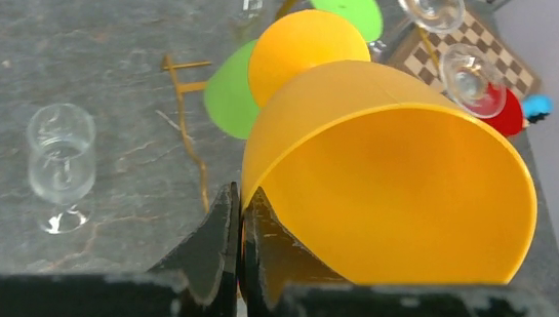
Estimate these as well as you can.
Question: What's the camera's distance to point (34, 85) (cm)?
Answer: about 55.2 cm

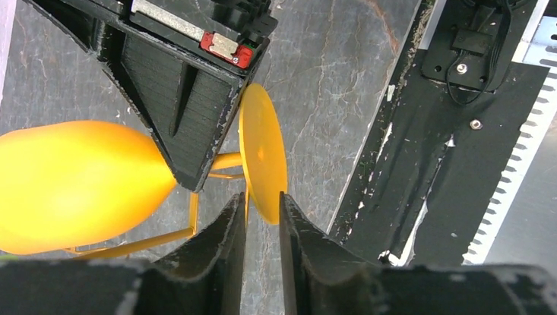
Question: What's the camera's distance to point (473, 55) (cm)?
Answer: about 31.1 cm

